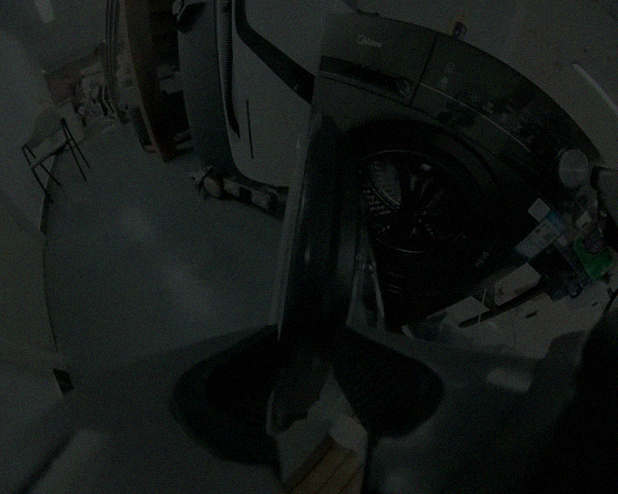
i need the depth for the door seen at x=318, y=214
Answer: 9.3cm.
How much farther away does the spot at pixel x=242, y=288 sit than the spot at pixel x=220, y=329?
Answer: 10.0cm.
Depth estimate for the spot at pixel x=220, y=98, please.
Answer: 50.0cm.
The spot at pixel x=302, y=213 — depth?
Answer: 9.4cm.
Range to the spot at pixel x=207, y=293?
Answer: 69.0cm.
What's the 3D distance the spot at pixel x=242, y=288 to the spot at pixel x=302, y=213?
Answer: 71.7cm.
